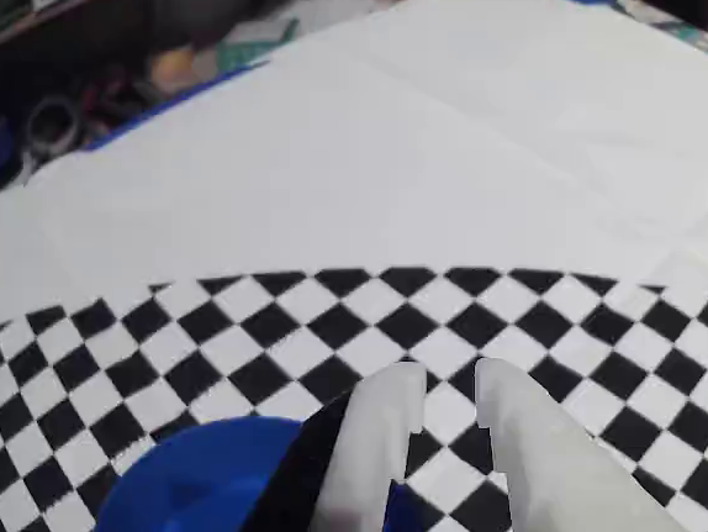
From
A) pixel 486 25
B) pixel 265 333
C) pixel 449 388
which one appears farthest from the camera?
pixel 486 25

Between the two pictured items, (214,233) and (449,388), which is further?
(214,233)

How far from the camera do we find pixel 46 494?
0.733ft

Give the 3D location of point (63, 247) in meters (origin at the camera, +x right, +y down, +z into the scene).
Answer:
(-0.154, -0.009, 0.321)

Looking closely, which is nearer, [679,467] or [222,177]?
[679,467]

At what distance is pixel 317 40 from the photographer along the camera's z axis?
1.504 feet

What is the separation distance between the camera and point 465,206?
1.062ft

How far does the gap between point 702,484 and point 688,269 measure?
116mm

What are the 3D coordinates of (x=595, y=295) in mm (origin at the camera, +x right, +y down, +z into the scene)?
(104, 13, 280)

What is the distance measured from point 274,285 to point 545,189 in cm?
14.4

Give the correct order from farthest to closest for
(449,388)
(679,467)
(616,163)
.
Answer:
1. (616,163)
2. (449,388)
3. (679,467)

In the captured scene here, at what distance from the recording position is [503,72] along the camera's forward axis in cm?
41.6

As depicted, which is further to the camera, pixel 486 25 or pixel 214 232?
pixel 486 25

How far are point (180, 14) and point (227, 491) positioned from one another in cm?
97.7

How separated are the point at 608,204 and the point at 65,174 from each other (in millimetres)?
307

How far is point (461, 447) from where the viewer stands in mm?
234

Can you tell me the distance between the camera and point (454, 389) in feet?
0.825

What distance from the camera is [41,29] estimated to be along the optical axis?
0.891 m

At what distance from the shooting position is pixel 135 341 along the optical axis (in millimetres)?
276

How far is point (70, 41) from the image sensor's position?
0.943m

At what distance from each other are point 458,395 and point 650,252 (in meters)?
0.124

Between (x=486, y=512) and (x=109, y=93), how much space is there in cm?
96.0

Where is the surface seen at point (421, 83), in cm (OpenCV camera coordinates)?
(4.0, -11.3, 40.7)
